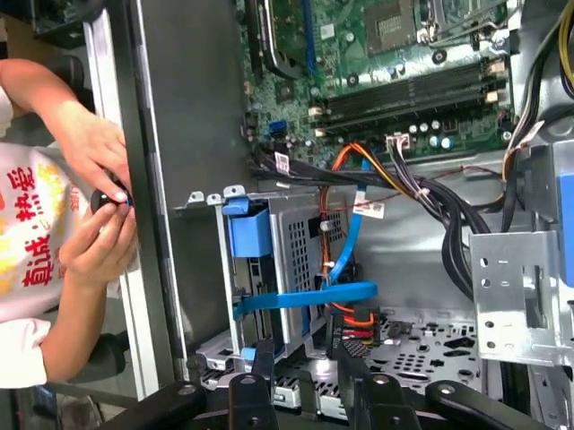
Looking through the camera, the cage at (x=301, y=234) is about 0.269 m away.
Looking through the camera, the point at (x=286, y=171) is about 0.299 m away.
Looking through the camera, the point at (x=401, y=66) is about 0.301 m away.
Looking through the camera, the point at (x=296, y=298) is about 0.193 m away.
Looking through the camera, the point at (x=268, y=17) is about 0.288 m away.
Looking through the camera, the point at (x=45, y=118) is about 0.534 m away.
